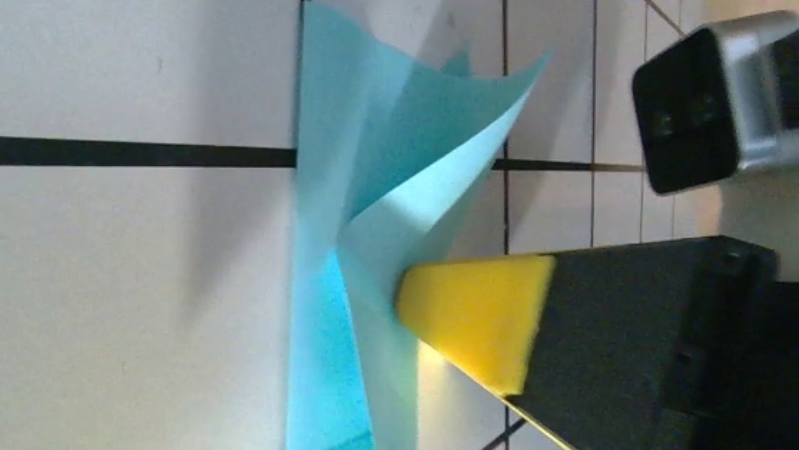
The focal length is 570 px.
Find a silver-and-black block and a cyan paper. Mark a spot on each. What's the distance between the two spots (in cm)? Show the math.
Silver-and-black block: pixel (722, 101), depth ≈ 14.9 cm
Cyan paper: pixel (354, 217), depth ≈ 13.6 cm
Difference in the image plane ≈ 10.3 cm
Depth difference = 14.9 - 13.6 = 1.3 cm
Distance = sqrt(difference in the image plane^2 + depth difference^2) = sqrt(10.3^2 + 1.3^2) = 10.4 cm
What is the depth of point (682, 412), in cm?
13.1
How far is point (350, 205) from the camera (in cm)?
13.5
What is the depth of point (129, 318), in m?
0.09
